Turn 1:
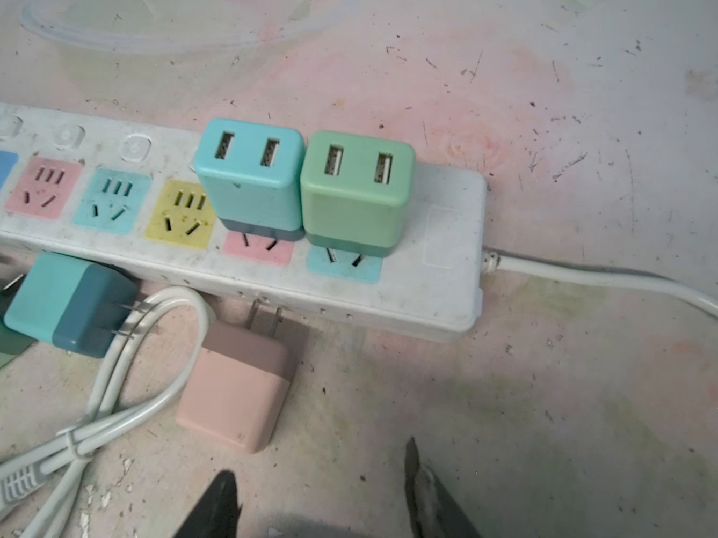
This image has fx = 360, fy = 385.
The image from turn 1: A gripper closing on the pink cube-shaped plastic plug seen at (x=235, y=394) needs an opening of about 43 mm.
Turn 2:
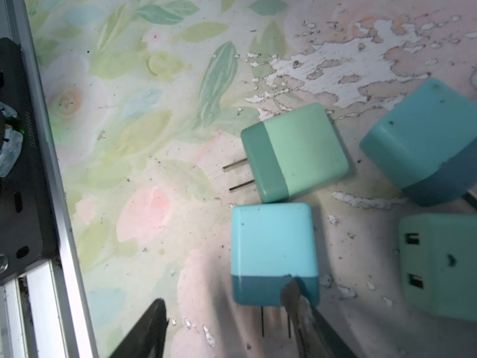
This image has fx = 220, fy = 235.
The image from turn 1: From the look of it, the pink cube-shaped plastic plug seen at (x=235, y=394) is 158 mm from the camera.
